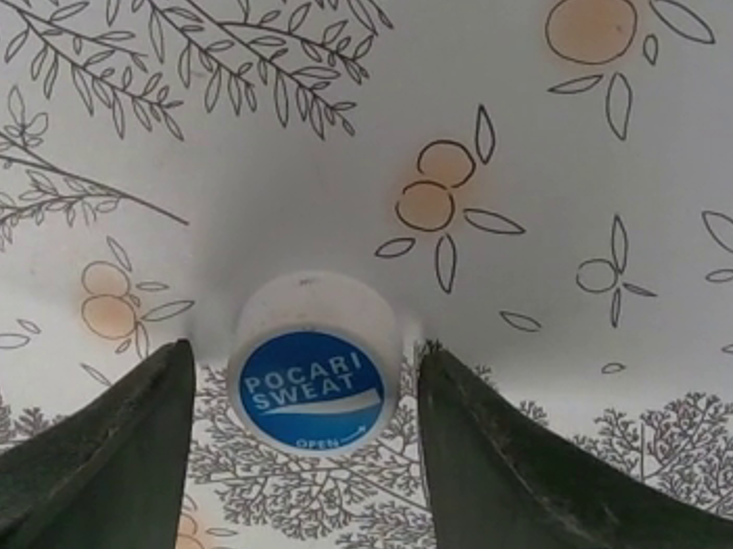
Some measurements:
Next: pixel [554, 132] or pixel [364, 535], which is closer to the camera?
Pixel [554, 132], I think.

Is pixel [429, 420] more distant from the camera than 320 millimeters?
no

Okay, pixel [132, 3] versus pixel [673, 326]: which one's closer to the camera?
That would be pixel [132, 3].

